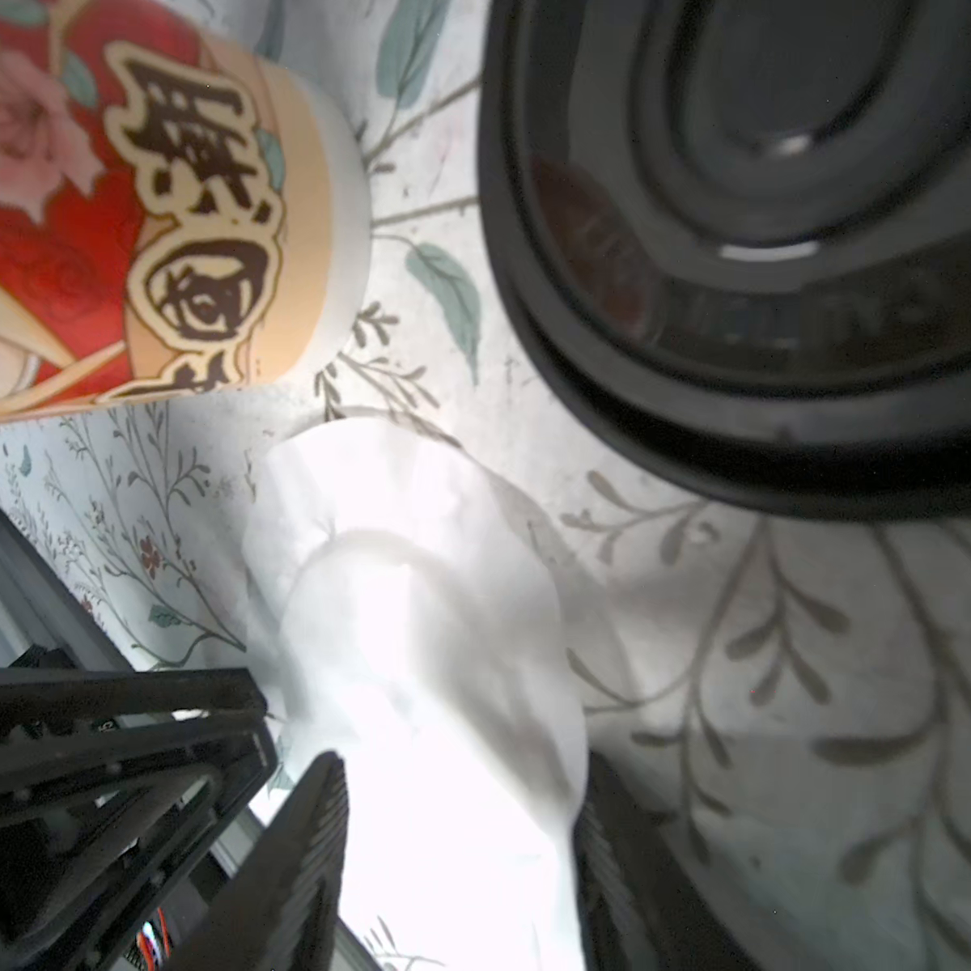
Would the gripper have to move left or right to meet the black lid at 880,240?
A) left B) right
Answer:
B)
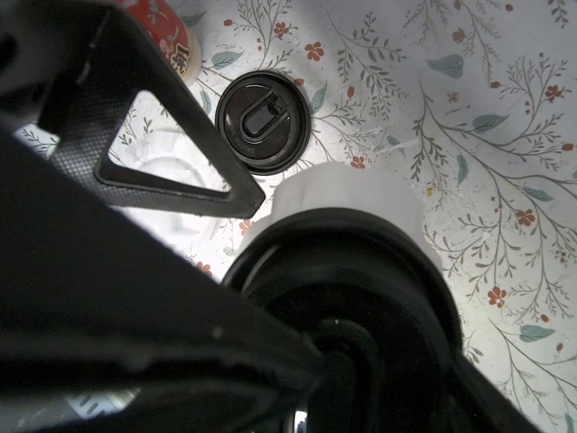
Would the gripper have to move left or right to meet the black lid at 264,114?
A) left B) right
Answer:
A)
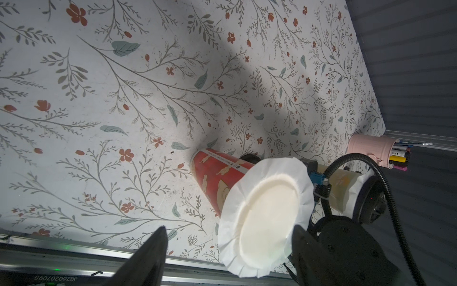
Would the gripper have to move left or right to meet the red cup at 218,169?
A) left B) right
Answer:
A)
